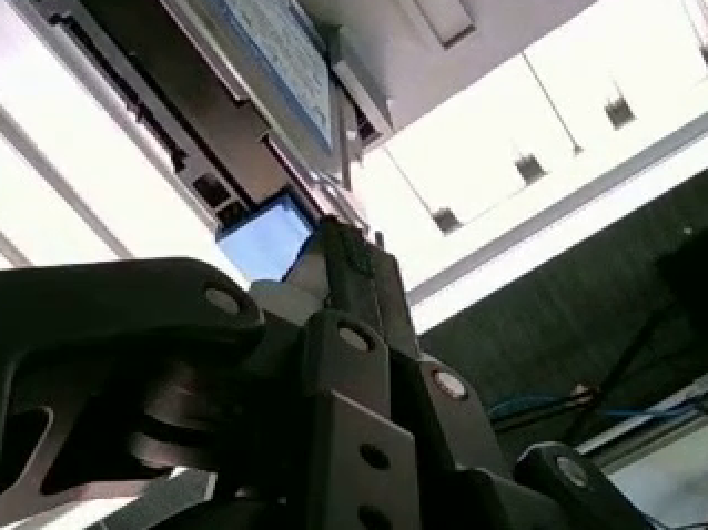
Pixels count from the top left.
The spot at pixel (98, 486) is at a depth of 109 mm.
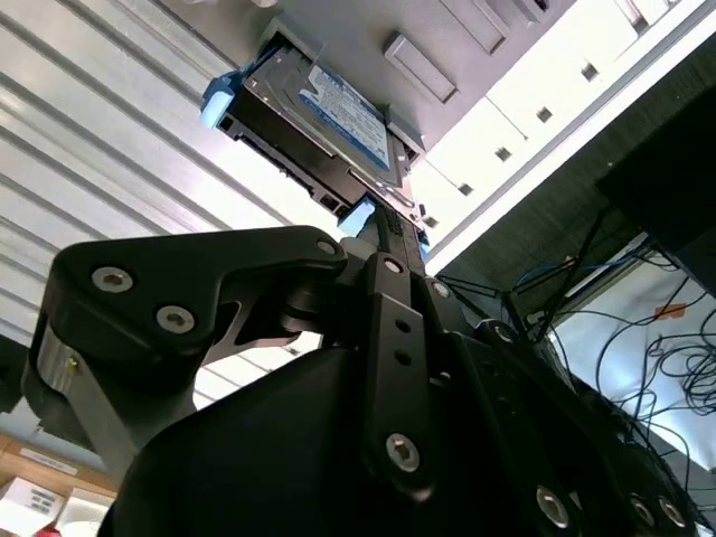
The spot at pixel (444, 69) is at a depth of 303 mm.
